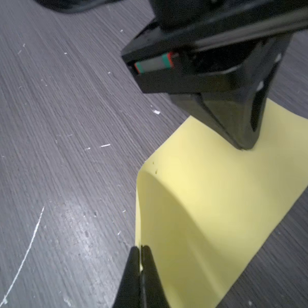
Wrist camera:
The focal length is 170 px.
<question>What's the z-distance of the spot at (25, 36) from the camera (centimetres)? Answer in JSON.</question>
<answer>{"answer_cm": 22.5}</answer>
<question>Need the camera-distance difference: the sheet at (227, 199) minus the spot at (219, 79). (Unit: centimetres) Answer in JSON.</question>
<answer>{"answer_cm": 6.3}</answer>
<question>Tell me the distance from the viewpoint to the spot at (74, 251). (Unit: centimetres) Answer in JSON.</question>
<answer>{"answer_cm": 13.4}</answer>
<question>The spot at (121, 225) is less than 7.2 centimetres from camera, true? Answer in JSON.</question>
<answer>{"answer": false}</answer>
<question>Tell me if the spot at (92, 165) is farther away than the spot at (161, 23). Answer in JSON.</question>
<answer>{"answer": true}</answer>
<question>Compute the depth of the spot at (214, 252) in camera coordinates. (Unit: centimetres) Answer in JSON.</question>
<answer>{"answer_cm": 12.5}</answer>
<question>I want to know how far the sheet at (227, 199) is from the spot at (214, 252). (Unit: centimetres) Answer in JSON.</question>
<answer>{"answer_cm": 3.7}</answer>
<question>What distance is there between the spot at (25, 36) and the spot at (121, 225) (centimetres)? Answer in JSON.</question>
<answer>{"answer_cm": 26.7}</answer>
